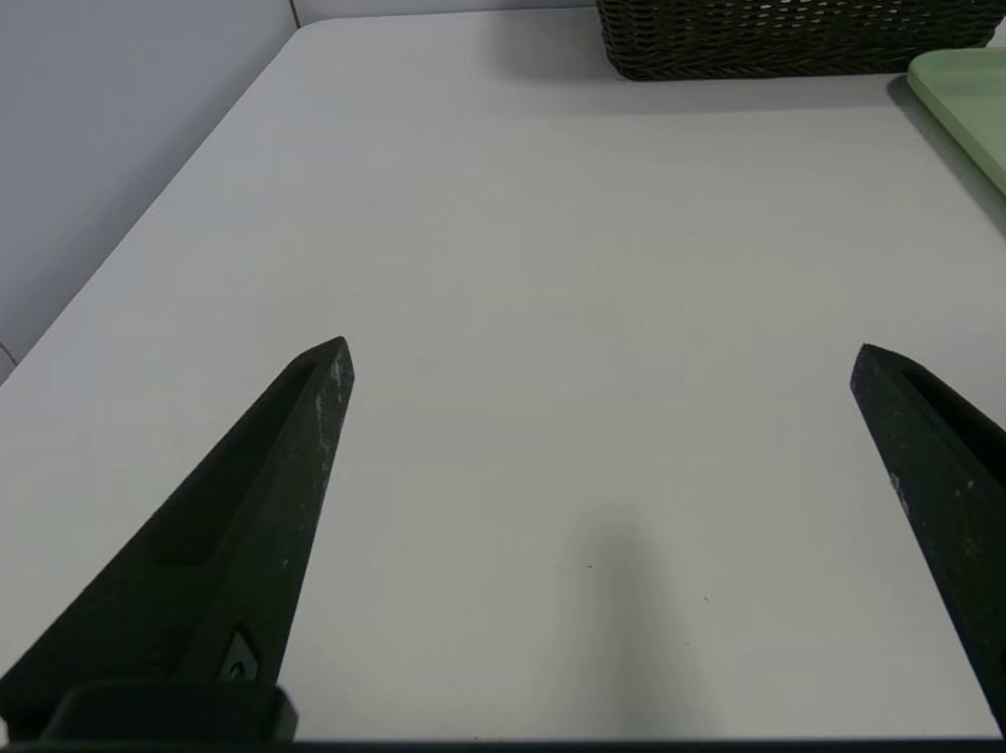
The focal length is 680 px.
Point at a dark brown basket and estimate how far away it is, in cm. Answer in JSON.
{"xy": [678, 37], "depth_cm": 41.2}
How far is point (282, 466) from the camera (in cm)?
8.9
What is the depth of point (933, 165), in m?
0.339
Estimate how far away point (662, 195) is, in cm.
33.3
